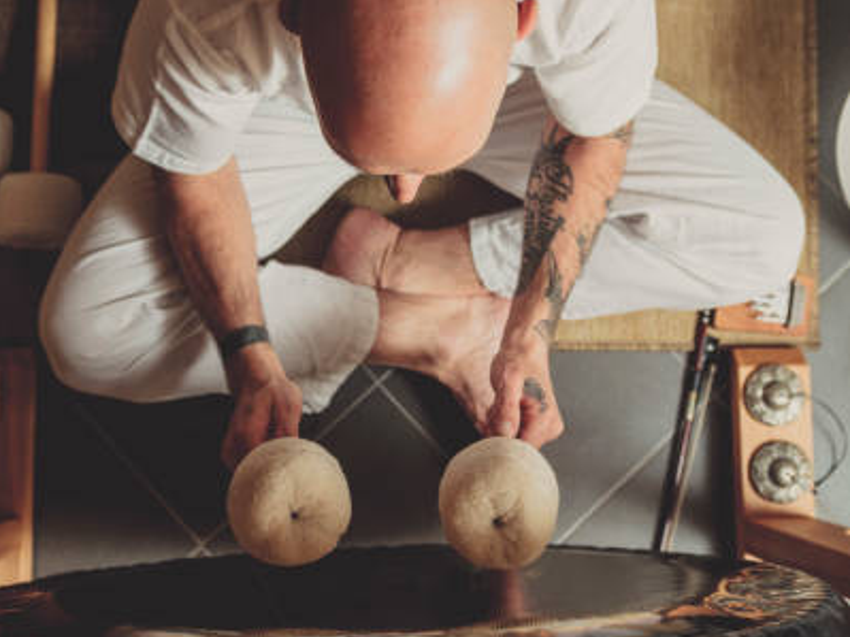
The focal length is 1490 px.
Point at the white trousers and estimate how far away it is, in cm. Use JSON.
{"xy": [329, 322], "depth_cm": 153.5}
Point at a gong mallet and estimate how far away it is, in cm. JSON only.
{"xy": [39, 188], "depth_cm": 159.1}
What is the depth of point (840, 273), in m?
1.682
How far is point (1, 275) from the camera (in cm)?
166.6
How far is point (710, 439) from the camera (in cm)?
165.5
